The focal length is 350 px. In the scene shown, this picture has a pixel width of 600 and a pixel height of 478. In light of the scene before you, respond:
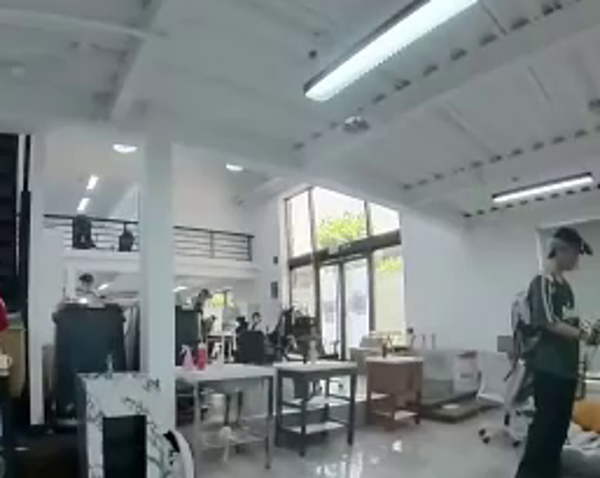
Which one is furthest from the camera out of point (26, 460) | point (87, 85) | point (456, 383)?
point (456, 383)

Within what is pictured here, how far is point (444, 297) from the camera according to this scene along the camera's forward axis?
6434 mm

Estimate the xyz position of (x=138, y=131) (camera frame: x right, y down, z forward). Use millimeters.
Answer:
(-1244, -947, 2752)

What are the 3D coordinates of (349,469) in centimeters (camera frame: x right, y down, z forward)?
(55.6, 187.7, 275.2)

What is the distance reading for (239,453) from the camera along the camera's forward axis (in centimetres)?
286.1

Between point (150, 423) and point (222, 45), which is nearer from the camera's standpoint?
point (150, 423)

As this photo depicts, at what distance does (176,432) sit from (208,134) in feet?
8.549

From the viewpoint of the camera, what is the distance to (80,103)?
7.899 feet

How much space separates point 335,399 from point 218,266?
10.355 ft

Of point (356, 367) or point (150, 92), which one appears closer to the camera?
point (150, 92)

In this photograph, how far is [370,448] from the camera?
3343mm

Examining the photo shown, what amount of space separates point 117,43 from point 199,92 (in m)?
0.824

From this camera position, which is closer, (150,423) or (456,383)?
(150,423)

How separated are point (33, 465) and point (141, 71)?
9.514ft

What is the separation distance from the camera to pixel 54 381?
6.895 ft

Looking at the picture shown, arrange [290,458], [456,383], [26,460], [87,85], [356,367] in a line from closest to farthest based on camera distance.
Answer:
[26,460] < [87,85] < [290,458] < [356,367] < [456,383]

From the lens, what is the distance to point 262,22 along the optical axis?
228.9 centimetres

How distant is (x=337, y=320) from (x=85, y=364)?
4.969 metres

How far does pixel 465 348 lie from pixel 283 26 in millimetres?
5630

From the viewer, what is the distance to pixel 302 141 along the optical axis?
3970mm

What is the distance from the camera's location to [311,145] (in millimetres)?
3958

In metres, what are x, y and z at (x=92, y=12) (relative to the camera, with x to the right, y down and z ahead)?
(-1.065, -1.443, 1.787)

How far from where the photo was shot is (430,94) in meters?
3.009
